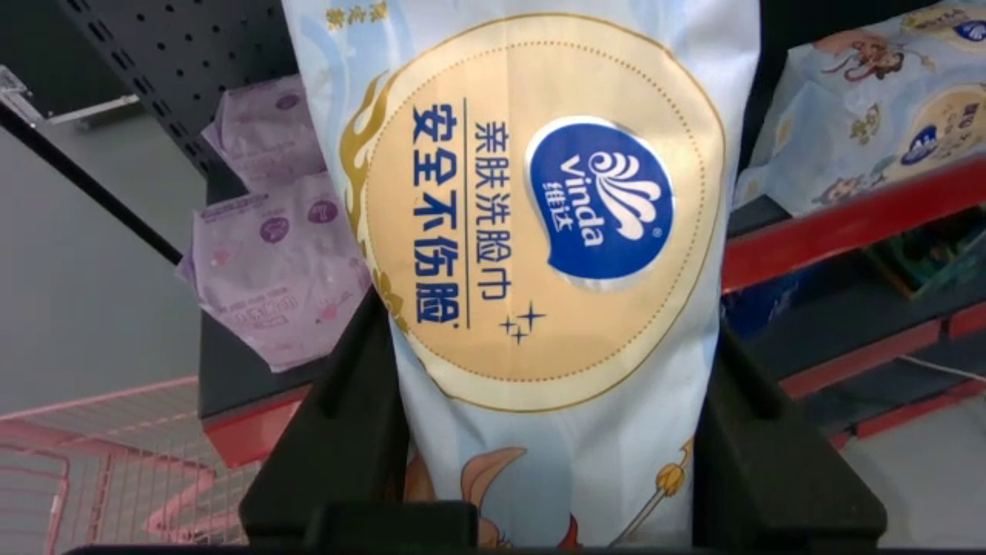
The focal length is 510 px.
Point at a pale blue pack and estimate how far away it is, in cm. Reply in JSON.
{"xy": [874, 121], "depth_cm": 33.2}
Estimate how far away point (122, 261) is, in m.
1.789
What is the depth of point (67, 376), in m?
1.559
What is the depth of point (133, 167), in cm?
200.7
